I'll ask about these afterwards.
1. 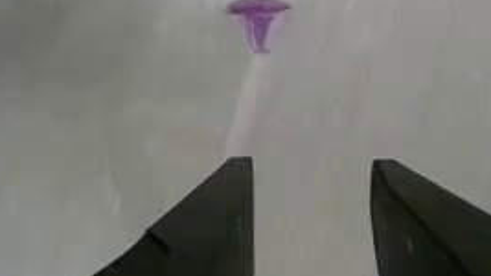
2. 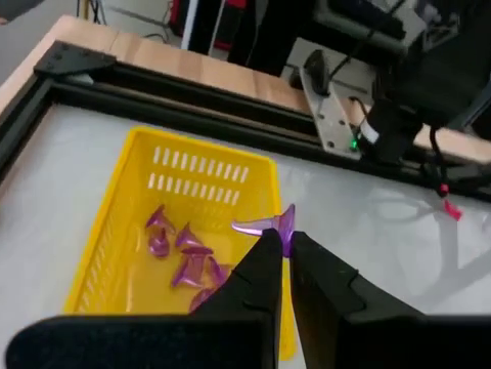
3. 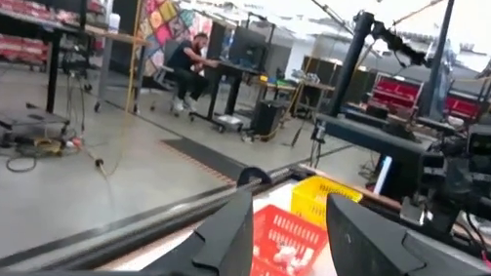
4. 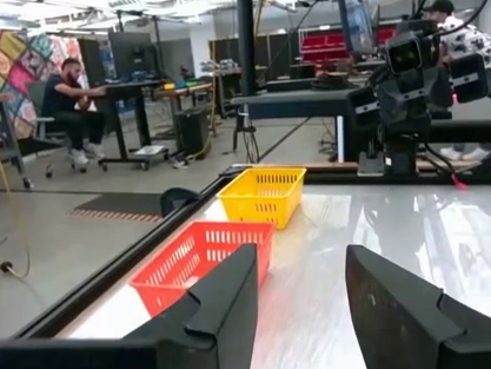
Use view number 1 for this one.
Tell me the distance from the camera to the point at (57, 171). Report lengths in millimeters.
Around 237mm.
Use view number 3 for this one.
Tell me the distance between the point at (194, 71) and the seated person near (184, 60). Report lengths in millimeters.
Around 211mm.
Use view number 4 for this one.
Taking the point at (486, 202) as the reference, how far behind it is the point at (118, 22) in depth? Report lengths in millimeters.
Around 4585mm.
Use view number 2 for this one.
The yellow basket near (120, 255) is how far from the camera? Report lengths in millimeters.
Around 221mm.
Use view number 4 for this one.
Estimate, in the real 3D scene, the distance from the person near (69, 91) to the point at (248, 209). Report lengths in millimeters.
Around 4474mm.
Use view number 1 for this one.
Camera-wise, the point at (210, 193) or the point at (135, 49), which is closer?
The point at (210, 193).
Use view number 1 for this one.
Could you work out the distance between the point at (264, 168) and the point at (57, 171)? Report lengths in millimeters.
Around 83mm.
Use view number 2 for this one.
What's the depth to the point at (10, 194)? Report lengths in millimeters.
Around 239mm.
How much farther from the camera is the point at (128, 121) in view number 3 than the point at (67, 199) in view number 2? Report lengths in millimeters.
3758mm.
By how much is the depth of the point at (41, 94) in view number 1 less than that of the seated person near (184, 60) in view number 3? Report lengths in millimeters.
4637mm.
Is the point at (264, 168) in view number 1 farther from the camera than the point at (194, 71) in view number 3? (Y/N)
N.
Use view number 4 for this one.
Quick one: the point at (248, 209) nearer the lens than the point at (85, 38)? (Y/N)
Y.
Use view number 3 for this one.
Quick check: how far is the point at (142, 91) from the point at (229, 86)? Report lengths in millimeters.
Around 1529mm.
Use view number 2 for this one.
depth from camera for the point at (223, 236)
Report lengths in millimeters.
Around 271mm.
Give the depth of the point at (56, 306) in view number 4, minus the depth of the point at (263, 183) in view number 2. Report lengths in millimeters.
154mm.
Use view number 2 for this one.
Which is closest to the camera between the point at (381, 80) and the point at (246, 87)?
The point at (381, 80).
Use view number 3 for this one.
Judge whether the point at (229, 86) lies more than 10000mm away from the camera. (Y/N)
N.
